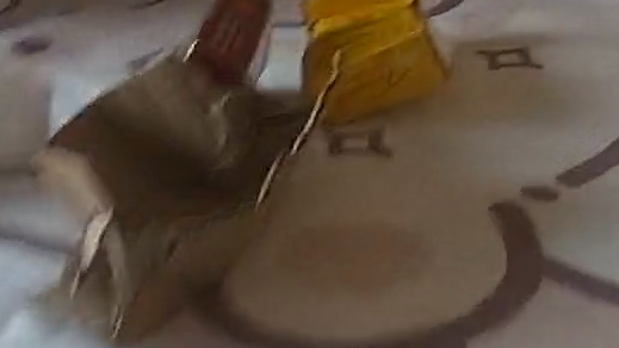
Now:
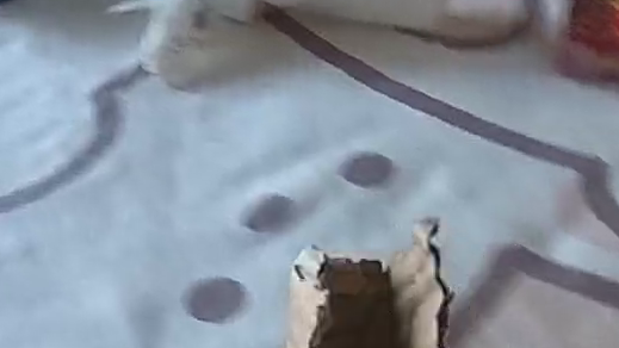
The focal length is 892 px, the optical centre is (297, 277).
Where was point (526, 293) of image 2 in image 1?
out of view
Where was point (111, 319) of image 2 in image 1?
out of view
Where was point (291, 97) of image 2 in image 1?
out of view
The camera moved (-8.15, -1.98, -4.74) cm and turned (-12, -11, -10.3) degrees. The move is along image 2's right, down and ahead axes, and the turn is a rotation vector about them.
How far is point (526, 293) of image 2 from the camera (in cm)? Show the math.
Same point in image 1: out of view, so can't triangulate
Depth by eye ≈ 28.2 cm
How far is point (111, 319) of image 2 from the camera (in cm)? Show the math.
Same point in image 1: out of view, so can't triangulate
Depth by eye ≈ 28.9 cm
